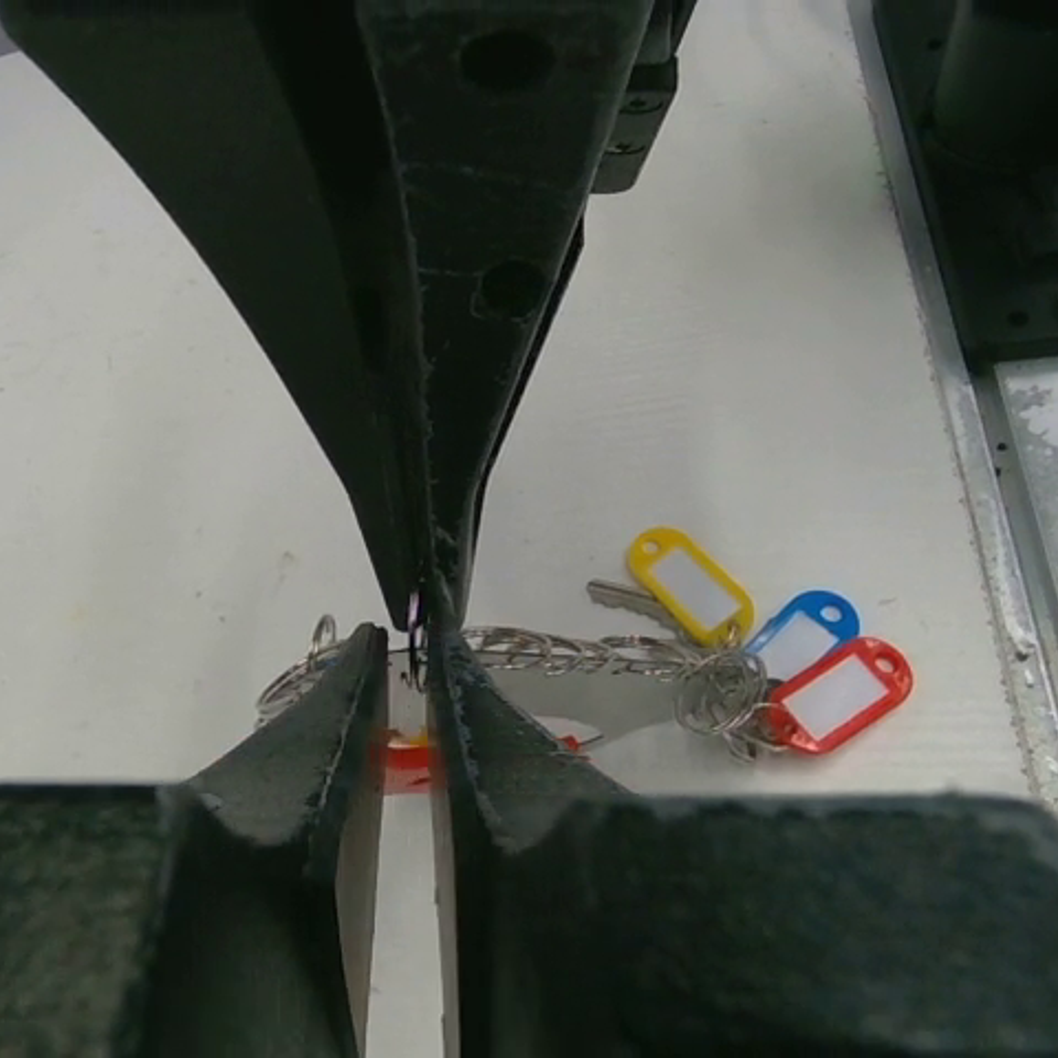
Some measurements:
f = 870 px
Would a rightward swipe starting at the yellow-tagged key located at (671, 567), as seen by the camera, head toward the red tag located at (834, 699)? yes
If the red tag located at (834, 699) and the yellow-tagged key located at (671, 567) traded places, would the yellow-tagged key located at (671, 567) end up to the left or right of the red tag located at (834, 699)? right
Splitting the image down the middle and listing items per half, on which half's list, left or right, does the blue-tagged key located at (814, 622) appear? right
